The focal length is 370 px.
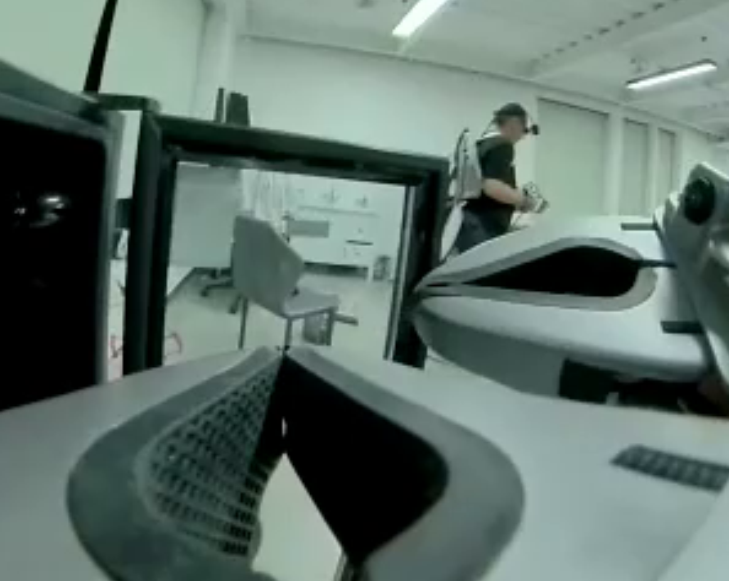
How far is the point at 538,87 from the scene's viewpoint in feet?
14.876

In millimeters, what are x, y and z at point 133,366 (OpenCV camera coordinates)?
(-218, 87, 331)

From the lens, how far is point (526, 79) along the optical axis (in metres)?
4.369

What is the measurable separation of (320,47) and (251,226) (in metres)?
4.344

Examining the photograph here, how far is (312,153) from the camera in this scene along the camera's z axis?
36.0 centimetres

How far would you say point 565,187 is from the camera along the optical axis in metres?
4.955

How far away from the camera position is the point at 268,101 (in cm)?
373.0

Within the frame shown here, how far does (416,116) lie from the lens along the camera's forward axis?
13.827 feet

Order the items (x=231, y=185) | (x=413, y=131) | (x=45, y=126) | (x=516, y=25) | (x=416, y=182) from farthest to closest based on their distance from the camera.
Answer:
1. (x=413, y=131)
2. (x=516, y=25)
3. (x=416, y=182)
4. (x=231, y=185)
5. (x=45, y=126)

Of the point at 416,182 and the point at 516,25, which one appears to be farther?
the point at 516,25

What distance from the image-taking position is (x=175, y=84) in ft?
7.239

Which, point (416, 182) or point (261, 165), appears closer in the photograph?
point (261, 165)

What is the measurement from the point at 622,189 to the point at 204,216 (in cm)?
621.9

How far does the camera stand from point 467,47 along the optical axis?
400.1cm

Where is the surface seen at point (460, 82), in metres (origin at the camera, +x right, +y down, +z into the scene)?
(1.330, -2.551, 4.254)

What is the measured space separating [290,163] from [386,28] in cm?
433.6

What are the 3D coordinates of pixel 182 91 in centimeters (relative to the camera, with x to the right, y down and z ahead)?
(-143.4, -154.0, 241.5)

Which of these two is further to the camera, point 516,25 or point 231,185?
point 516,25

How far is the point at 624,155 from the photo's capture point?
4912 millimetres

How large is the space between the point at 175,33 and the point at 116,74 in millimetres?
969

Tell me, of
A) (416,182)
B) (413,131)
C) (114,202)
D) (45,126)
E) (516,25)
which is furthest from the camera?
(413,131)

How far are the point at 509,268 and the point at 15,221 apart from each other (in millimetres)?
376

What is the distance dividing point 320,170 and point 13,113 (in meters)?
0.298
